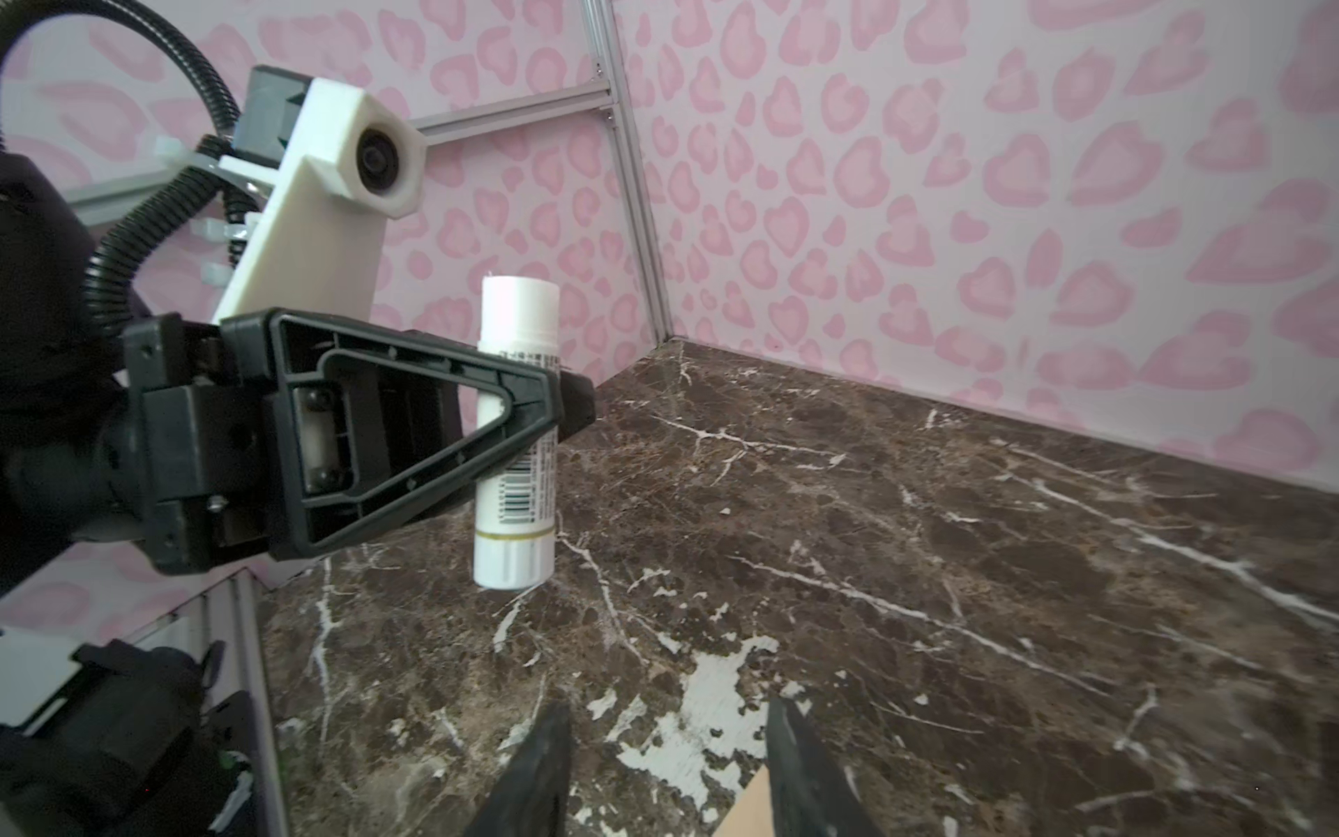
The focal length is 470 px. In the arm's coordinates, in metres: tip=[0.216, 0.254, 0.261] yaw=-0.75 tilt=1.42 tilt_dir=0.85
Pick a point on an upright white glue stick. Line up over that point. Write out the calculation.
Upright white glue stick: at (515, 326)
Going straight down, the gripper lands: below the picture
Gap right in the picture ≈ -0.036 m
Gap up in the picture ≈ 0.084 m
Picture right, in the arm's axes = (cos(yaw), sin(yaw)) = (cos(-0.75), sin(-0.75)) = (0.732, -0.682)
Picture up, in the arm's axes = (-sin(yaw), cos(yaw)) = (0.682, 0.732)
Move = gap right × picture right + gap up × picture up = -0.036 × (0.732, -0.682) + 0.084 × (0.682, 0.732) = (0.031, 0.086) m
Target = tip + move = (0.216, 0.254) + (0.031, 0.086) = (0.247, 0.340) m
Distance to move = √(0.031² + 0.086²) = 0.091 m
Lined up to begin with (within 0.02 m)? 0.091 ≥ 0.02, so no
